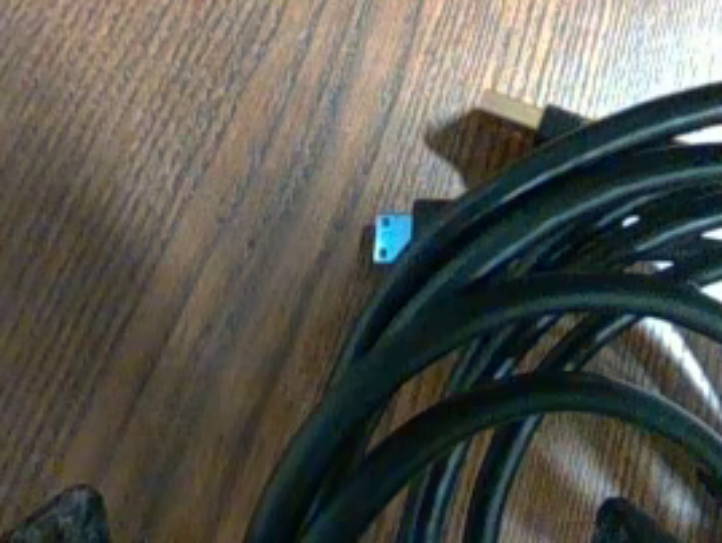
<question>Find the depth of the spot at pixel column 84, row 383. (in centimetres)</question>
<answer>15.2 cm or so.</answer>
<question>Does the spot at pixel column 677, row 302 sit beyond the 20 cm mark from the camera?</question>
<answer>No</answer>
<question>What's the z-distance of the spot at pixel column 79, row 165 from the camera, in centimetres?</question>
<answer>I'd estimate 16.3 cm.</answer>
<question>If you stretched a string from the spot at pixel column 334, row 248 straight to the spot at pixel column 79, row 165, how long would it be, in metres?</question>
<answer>Roughly 0.050 m in a straight line.</answer>
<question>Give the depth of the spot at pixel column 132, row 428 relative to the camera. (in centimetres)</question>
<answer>Estimated at 15.1 cm.</answer>
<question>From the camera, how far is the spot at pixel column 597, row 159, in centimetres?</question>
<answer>11.5 cm from the camera.</answer>
